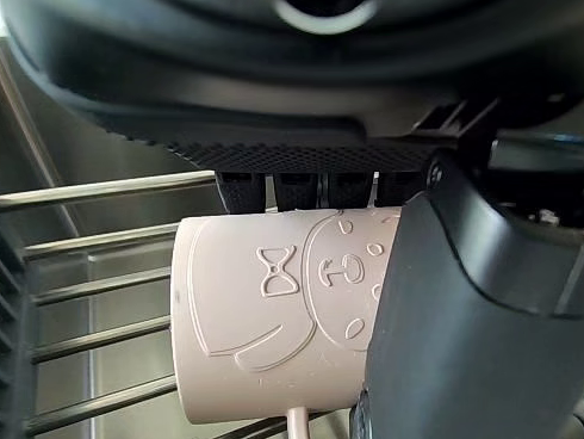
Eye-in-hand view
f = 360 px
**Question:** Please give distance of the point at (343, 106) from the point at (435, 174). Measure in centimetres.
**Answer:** Looks like 2.2 cm.

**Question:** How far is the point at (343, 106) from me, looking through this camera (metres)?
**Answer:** Roughly 0.058 m from the viewpoint.

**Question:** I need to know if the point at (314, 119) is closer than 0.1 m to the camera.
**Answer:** yep

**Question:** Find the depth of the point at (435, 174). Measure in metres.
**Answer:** 0.065 m from the camera.

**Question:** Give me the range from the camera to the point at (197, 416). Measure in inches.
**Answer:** 3.9 in.

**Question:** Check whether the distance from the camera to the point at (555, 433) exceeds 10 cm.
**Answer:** nope

